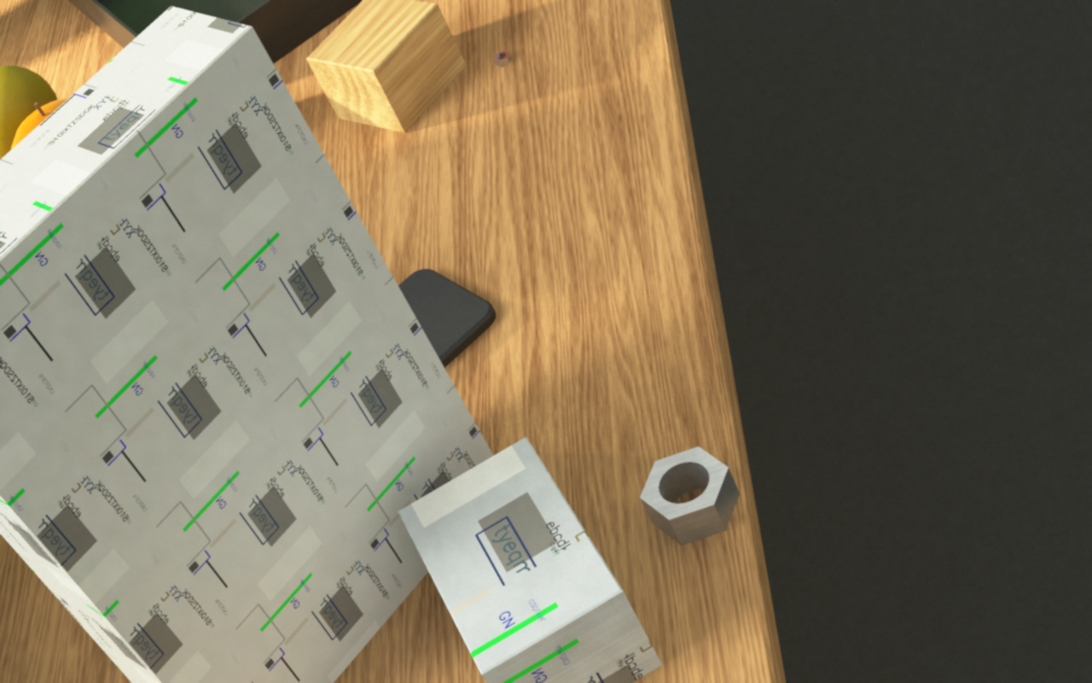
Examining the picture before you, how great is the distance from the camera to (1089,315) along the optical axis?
1.764 meters

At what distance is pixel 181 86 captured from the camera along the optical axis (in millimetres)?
729

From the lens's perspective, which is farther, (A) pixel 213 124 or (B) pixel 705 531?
(B) pixel 705 531

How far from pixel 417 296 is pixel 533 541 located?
265 mm

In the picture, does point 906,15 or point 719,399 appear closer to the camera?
point 719,399

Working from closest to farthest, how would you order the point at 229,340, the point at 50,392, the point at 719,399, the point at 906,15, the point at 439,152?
the point at 50,392 → the point at 229,340 → the point at 719,399 → the point at 439,152 → the point at 906,15

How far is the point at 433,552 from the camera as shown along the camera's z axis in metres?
0.840

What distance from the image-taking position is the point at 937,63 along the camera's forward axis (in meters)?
2.100

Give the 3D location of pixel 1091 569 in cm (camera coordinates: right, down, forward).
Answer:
(46.5, 19.5, 156.8)

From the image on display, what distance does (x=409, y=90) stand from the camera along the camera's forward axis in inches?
46.37

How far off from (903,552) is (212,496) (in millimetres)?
978

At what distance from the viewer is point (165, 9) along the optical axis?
4.605ft

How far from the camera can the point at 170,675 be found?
807 mm

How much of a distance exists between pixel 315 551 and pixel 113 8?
72.1 cm

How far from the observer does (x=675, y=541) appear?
872 millimetres

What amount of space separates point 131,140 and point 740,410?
1183 millimetres

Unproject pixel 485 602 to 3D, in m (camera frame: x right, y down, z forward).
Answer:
(-0.027, 0.115, 0.809)
